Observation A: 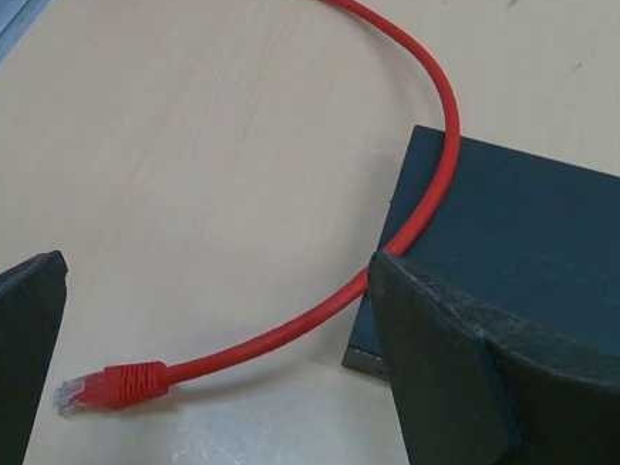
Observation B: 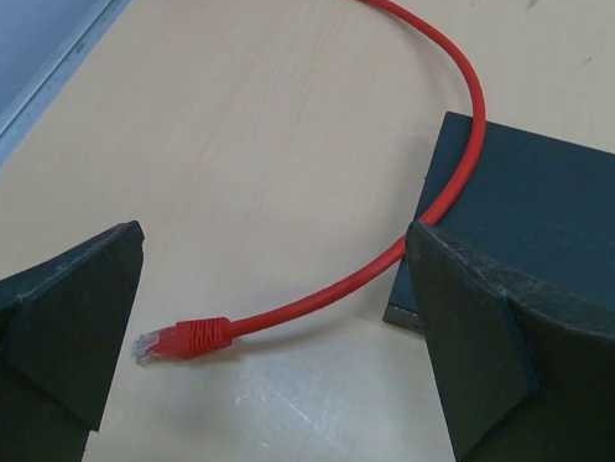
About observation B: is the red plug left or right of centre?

Left.

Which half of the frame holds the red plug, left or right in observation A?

Left.

